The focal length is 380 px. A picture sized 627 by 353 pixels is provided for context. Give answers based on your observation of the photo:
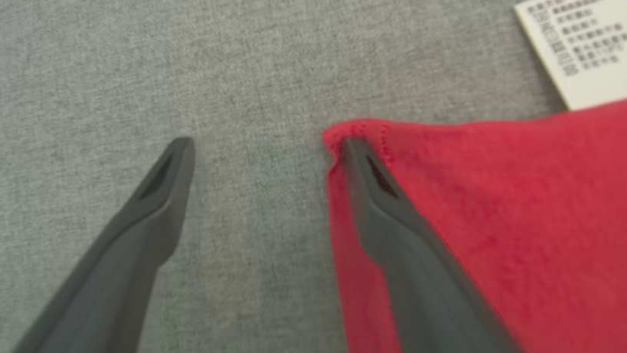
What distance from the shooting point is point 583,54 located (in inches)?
3.93

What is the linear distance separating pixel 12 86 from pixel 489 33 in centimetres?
15.0

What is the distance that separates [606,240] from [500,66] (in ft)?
0.158

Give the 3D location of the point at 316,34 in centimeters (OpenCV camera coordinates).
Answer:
(0.1, -4.0, 10.3)

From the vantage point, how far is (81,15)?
10.9 cm

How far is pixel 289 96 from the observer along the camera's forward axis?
0.104 meters

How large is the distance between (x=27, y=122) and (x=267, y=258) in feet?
0.299

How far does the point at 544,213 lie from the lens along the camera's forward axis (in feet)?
0.324

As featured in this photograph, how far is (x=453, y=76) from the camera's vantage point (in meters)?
0.102

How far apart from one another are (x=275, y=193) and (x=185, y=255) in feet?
0.105

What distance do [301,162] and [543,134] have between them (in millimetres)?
60

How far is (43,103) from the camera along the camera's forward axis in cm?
10.9

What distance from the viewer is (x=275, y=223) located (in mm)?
105

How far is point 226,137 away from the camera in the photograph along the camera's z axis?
105mm

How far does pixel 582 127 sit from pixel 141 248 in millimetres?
106

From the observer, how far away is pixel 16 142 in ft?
0.362

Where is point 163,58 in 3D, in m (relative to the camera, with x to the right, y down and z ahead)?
(-0.046, -0.036, 0.106)

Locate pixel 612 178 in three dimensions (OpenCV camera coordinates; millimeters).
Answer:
(71, 0, 98)
